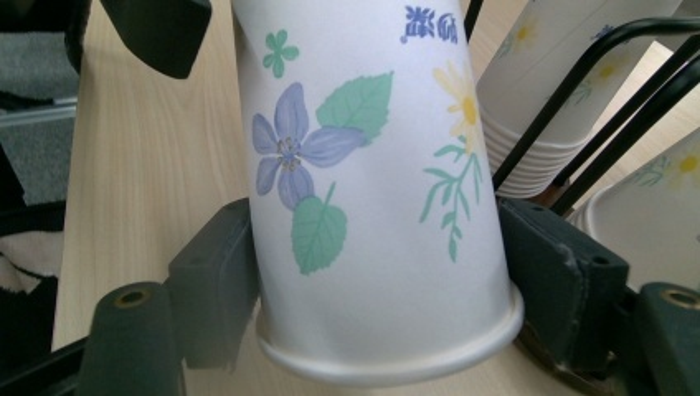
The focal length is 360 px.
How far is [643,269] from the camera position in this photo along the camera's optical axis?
0.13 meters

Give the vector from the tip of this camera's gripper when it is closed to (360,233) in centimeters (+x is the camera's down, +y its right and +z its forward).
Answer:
(0.0, -0.7, -4.4)

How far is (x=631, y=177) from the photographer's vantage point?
14.5 cm

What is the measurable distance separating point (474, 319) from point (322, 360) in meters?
0.03

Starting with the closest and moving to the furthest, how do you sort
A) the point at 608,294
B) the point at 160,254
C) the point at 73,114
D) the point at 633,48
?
the point at 608,294
the point at 633,48
the point at 160,254
the point at 73,114

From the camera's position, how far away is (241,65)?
79 millimetres

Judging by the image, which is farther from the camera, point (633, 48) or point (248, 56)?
point (633, 48)

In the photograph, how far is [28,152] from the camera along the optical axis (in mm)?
1014

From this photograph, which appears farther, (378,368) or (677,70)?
(677,70)

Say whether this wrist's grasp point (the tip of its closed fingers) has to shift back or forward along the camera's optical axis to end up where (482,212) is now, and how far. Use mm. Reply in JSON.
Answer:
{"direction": "back", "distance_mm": 37}

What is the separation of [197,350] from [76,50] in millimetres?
323

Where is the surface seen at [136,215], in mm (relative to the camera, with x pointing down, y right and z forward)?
(10, -121, 203)

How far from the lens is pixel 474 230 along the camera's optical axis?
7.3 centimetres

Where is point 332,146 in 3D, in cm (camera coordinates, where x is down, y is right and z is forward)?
(-1.0, -0.3, 6.9)

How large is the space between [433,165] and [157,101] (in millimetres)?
255

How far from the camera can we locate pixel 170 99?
264 mm

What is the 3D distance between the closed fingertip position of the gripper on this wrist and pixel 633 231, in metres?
0.10

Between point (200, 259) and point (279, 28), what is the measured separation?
0.156ft

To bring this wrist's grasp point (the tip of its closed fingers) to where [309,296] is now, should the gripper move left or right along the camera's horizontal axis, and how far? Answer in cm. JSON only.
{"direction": "left", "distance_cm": 1.7}

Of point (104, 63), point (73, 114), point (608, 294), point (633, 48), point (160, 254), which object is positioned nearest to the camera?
point (608, 294)

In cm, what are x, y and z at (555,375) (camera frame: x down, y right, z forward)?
(8.8, 10.1, 17.5)

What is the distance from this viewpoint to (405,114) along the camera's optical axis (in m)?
0.07

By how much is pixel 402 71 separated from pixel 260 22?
0.102ft

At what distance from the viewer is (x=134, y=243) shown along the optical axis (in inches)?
7.59

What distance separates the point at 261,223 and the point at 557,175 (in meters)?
0.22

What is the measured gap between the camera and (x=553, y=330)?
0.07 metres
